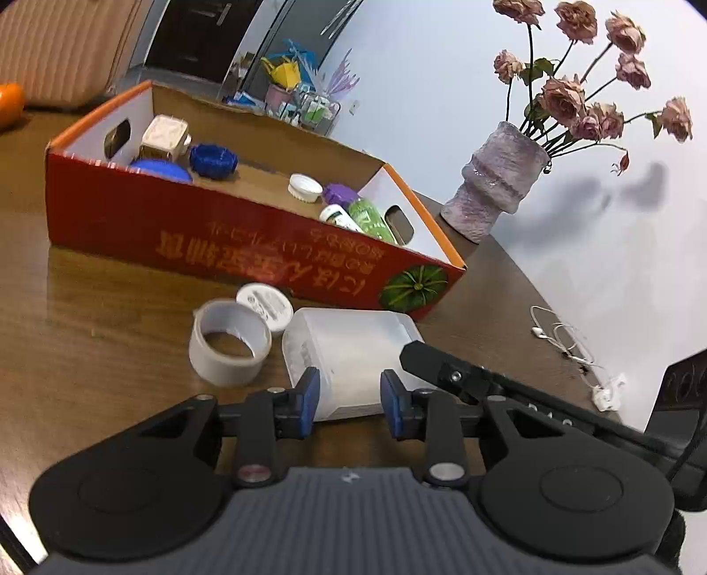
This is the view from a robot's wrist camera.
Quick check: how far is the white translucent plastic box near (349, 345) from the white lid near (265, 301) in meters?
It comes to 0.077 meters.

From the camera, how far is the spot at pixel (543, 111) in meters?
The depth is 0.438 meters.

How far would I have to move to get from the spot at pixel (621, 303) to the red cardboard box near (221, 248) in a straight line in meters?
The distance is about 0.696 meters.

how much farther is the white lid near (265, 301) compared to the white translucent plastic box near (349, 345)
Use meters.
That's about 0.046 meters.

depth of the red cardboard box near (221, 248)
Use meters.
Maybe 0.198 meters.

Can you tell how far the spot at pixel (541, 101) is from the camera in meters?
Roughly 0.368 meters.

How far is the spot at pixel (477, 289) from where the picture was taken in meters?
Approximately 0.459 meters.

